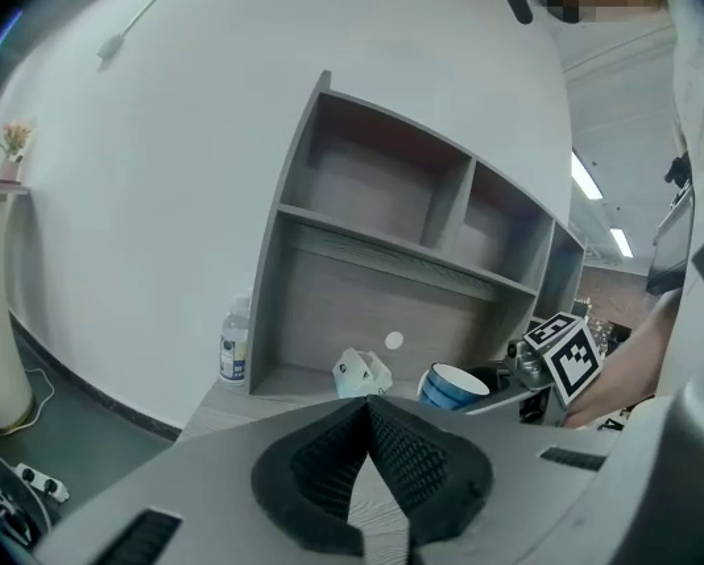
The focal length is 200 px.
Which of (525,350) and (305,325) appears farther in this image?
(305,325)

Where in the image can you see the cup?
(456, 386)

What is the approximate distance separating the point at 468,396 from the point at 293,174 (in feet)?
1.316

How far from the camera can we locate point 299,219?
1.142ft

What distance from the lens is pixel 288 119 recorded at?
0.386 metres

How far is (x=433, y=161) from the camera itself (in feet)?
1.273

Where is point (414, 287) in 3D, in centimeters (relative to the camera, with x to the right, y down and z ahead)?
(15.8, 1.1, 48.5)

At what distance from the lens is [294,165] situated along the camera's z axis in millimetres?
304

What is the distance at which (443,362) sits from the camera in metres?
0.544

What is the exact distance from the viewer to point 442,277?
48.1 cm

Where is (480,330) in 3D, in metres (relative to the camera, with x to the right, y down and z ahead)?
(0.408, 0.153, 0.546)

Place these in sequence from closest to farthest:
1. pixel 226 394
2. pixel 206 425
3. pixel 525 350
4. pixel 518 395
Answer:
1. pixel 518 395
2. pixel 525 350
3. pixel 206 425
4. pixel 226 394

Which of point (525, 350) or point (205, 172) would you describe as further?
point (205, 172)

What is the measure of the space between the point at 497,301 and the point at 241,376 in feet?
2.314

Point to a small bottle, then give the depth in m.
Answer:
[234, 342], 0.327 m

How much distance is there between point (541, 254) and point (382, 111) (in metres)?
0.525

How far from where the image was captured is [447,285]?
490mm

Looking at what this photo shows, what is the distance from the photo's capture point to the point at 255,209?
0.409m

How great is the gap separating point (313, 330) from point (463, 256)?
43.9 centimetres
